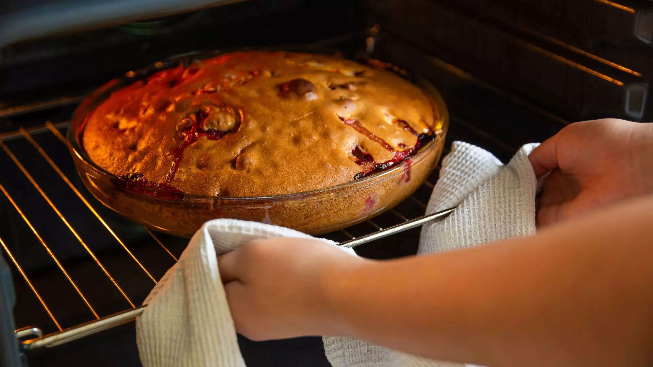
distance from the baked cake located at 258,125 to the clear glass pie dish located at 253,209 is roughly 3.6 inches
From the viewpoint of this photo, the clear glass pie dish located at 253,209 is 25.1 inches away.
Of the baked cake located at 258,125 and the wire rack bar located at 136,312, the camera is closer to the wire rack bar.
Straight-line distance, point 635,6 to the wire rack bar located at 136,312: 16.6 inches.
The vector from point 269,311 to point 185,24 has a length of 16.1 inches.
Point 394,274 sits 20.3 inches from the camera.
